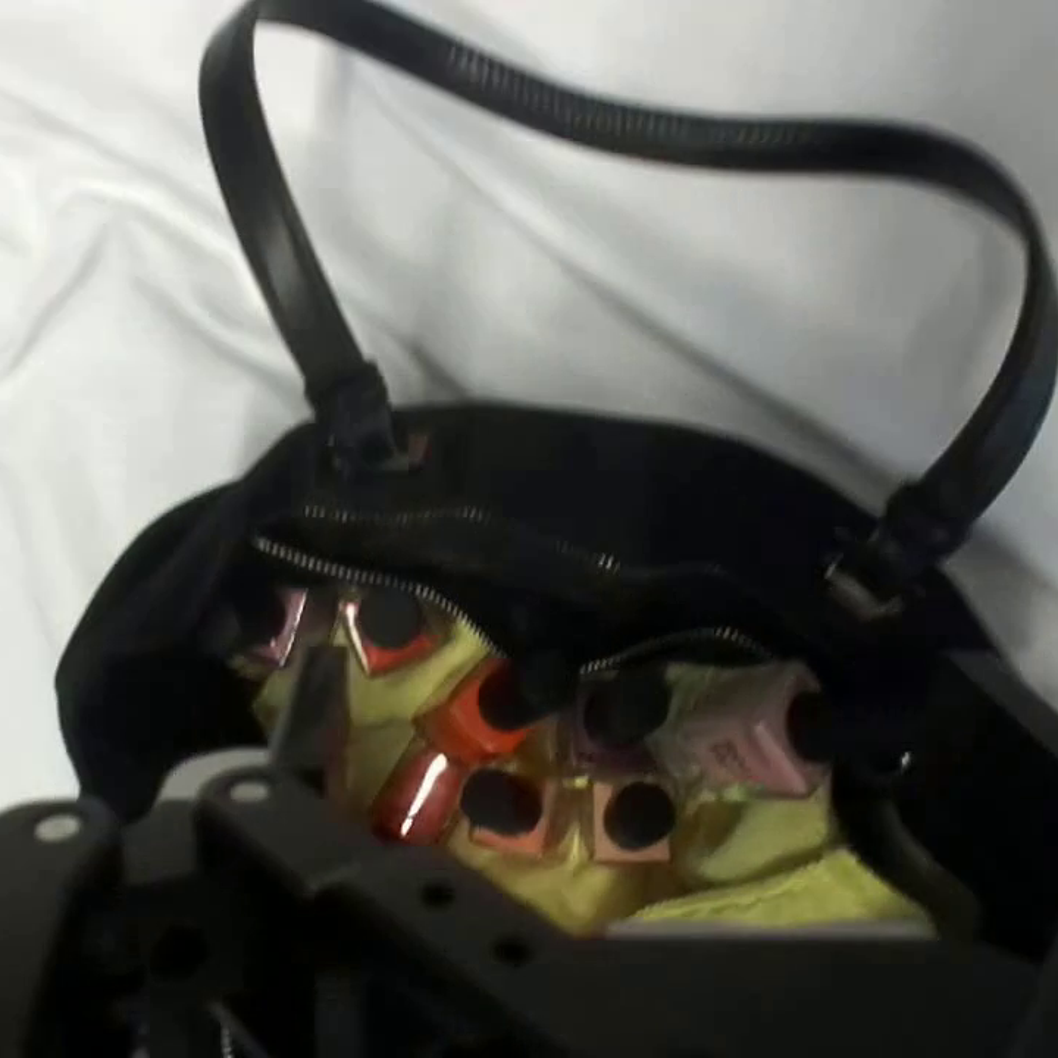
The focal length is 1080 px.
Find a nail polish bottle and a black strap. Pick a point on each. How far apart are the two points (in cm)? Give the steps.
Nail polish bottle: pixel (722, 744), depth ≈ 28.5 cm
Black strap: pixel (756, 144), depth ≈ 30.1 cm
Offset in the image plane ≈ 16.5 cm
Depth offset = 30.1 - 28.5 = 1.6 cm
Straight-line distance = sqrt(offset in the image plane^2 + depth offset^2) = sqrt(16.5^2 + 1.6^2) = 16.6 cm
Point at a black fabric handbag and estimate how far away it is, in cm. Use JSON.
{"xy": [617, 538], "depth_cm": 28.4}
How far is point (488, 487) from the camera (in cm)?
28.1
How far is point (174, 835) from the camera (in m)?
0.115
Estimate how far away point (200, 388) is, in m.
0.380
